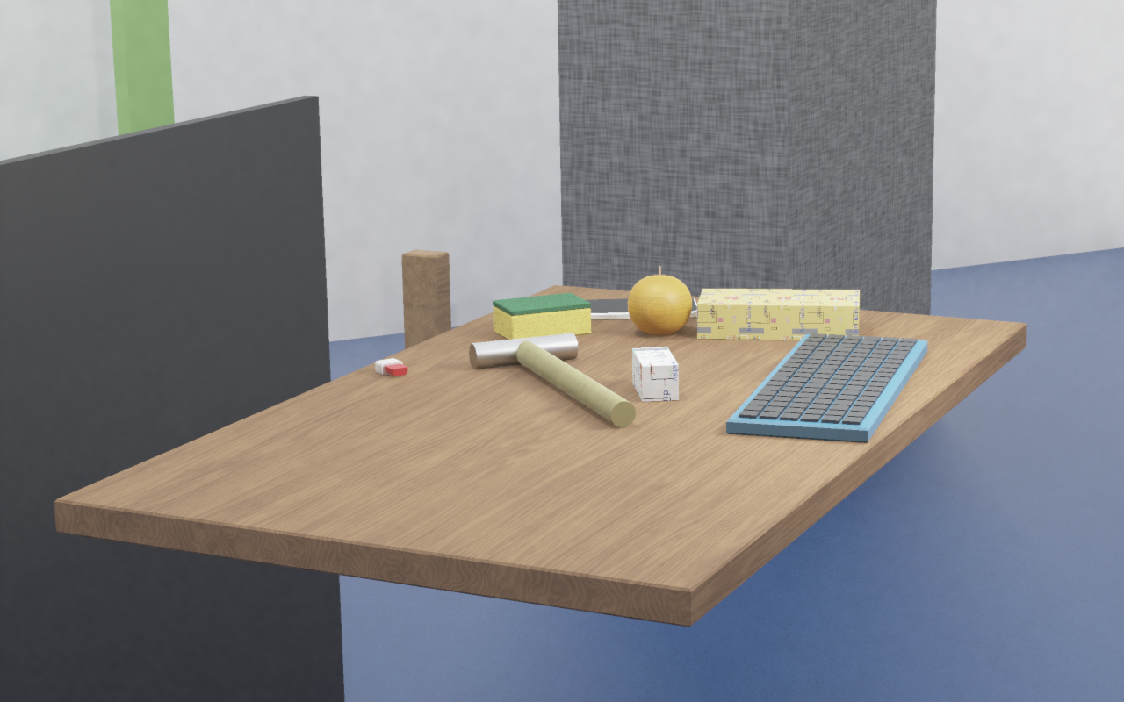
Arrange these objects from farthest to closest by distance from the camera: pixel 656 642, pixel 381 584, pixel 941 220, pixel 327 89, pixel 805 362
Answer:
pixel 941 220
pixel 327 89
pixel 381 584
pixel 656 642
pixel 805 362

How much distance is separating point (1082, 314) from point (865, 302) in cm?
135.3

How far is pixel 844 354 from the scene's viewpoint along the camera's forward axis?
2.258 metres

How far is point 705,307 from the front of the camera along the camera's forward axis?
239.9 cm

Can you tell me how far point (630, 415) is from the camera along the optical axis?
6.765 ft

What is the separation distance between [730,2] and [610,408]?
186.2 cm

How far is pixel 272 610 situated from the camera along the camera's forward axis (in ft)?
9.229

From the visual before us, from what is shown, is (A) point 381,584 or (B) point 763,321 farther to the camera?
(A) point 381,584

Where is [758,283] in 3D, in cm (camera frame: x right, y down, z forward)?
(34.0, -11.6, 387.8)

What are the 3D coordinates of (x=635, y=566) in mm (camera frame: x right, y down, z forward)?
(55, 162, 1680)

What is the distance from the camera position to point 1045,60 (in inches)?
236.35

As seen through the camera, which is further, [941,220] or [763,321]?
[941,220]

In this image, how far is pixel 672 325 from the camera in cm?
240.6

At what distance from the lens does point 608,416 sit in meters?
2.064

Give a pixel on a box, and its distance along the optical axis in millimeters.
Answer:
(776,313), 2390 millimeters

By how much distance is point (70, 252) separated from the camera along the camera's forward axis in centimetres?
239.0

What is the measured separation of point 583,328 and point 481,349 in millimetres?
186

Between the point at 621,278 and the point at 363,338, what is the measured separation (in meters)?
1.446
